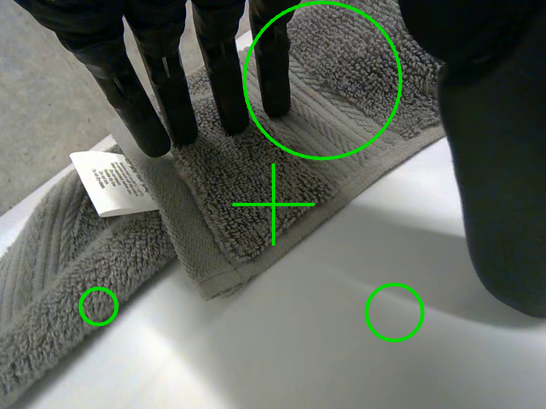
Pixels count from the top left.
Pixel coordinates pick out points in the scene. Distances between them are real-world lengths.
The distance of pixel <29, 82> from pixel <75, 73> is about 6.7 centimeters.
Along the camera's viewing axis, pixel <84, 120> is 56.2 centimeters out.
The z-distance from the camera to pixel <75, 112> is 55.2 centimeters.
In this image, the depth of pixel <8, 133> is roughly 49.9 centimeters.
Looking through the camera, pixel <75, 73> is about 54.4 centimeters away.
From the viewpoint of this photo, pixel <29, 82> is 50.7 centimeters away.
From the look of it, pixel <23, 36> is 49.5 centimeters from the camera.
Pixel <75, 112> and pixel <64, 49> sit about 9.6 centimeters from each other.
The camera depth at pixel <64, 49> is 53.1 centimeters.
